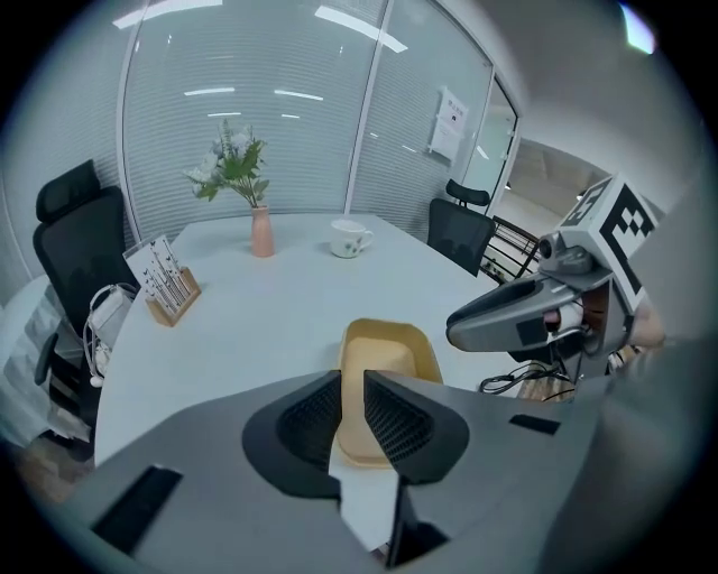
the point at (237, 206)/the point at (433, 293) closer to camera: The point at (433, 293).
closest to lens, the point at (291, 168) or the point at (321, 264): The point at (321, 264).
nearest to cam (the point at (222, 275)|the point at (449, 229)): The point at (222, 275).
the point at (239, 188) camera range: 31.7 cm.
